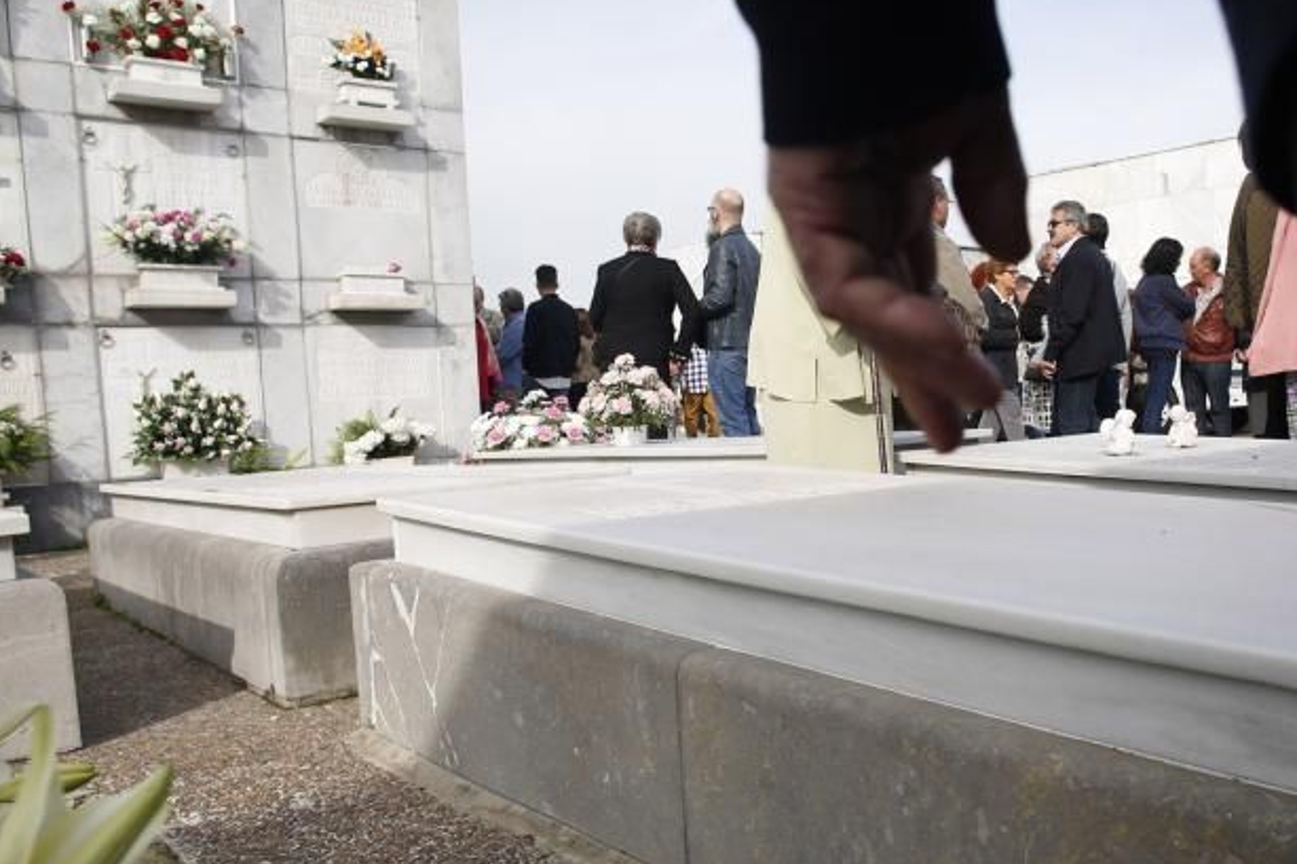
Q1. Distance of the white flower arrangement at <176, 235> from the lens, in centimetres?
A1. roughly 489.7 centimetres

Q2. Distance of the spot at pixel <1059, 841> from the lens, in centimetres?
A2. roughly 135.4 centimetres

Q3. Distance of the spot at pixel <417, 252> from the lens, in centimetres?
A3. roughly 572.5 centimetres

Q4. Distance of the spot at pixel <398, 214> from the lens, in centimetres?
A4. roughly 566.4 centimetres

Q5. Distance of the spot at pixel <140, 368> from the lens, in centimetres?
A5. roughly 497.1 centimetres

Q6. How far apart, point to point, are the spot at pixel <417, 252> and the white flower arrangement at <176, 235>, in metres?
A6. roughly 0.998 metres

